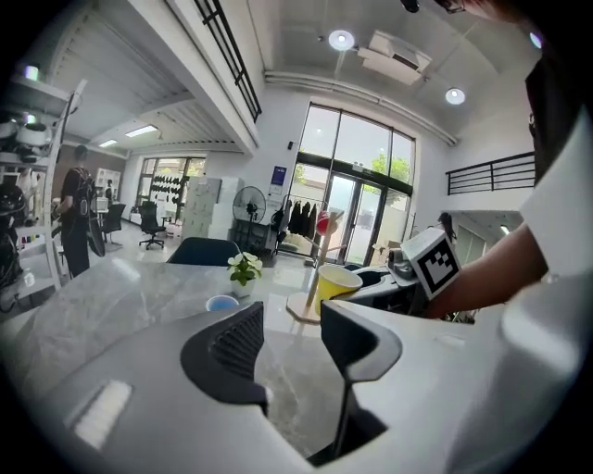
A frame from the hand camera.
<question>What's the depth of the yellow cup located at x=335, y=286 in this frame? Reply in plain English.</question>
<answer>About 0.18 metres from the camera.</answer>
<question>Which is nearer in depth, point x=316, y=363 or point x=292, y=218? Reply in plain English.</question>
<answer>Point x=316, y=363 is in front.</answer>
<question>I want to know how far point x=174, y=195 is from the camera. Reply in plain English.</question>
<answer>3.65 metres, roughly.</answer>
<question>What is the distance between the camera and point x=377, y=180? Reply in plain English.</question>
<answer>Somewhere near 3.42 metres.</answer>
